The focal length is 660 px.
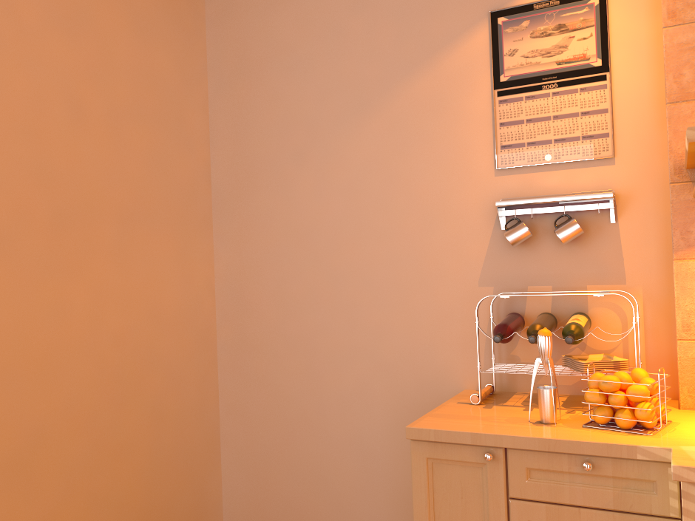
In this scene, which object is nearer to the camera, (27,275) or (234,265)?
(27,275)

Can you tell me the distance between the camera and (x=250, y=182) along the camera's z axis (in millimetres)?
3005

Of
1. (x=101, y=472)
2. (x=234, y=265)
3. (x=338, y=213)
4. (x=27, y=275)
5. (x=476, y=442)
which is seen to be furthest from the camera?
(x=234, y=265)

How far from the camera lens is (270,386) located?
2962 millimetres

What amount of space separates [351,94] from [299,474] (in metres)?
1.67

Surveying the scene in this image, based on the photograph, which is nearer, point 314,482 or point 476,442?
point 476,442

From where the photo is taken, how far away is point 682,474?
1526 millimetres

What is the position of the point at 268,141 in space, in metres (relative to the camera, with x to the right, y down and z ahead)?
(-0.36, -0.54, 2.96)

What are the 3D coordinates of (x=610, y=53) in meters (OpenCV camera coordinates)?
(0.93, -0.73, 2.31)

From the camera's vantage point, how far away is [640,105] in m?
2.26

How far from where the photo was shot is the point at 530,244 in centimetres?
243

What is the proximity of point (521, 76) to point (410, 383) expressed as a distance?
50.0 inches

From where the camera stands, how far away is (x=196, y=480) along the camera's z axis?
293cm

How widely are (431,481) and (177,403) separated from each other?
51.4 inches

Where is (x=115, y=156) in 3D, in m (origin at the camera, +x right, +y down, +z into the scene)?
(-0.91, -0.41, 2.58)

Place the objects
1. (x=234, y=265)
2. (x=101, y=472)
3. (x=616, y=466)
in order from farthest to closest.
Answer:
(x=234, y=265)
(x=101, y=472)
(x=616, y=466)

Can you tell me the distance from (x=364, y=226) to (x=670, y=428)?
4.52ft

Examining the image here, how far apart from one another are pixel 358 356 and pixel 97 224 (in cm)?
116

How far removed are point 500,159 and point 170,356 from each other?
5.22 ft

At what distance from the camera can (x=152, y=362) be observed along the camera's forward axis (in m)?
2.72

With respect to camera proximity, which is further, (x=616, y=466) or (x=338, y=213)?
(x=338, y=213)

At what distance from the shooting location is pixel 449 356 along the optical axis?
2583 mm

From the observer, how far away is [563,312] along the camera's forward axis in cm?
238
